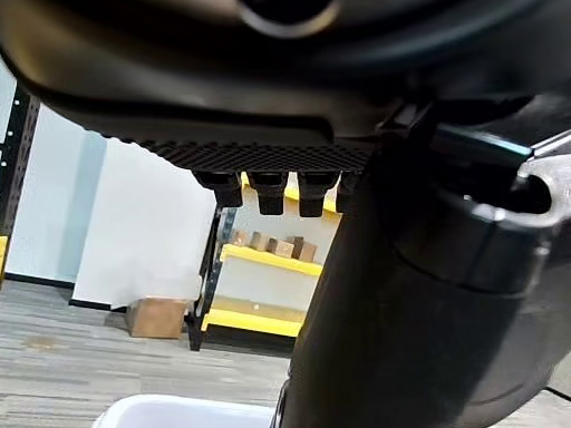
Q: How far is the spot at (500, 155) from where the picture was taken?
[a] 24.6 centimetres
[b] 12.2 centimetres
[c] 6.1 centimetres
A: c
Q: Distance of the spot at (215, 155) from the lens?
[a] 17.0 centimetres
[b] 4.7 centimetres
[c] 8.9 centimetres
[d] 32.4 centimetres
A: c
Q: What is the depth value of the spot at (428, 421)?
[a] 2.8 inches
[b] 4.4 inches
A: a
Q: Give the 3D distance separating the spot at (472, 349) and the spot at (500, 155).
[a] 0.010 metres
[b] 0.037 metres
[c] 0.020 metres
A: b
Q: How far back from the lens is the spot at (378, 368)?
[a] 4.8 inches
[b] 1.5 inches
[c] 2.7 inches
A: c
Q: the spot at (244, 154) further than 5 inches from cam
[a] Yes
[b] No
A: b
